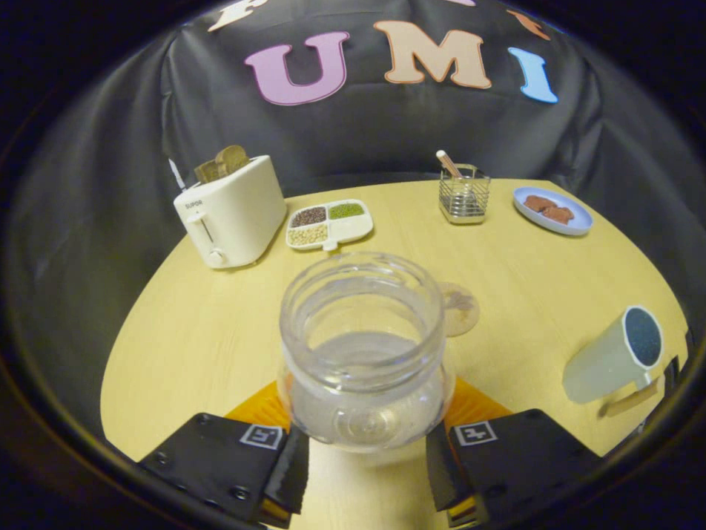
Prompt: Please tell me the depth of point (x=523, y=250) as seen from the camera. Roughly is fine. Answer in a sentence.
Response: Judging by eye, point (x=523, y=250) is 35 centimeters from the camera.

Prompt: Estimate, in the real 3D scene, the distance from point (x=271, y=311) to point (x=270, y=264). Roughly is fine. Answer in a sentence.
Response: Point (x=271, y=311) and point (x=270, y=264) are 11 centimeters apart.

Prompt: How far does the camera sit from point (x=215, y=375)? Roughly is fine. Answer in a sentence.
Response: The depth of point (x=215, y=375) is 24 centimeters.

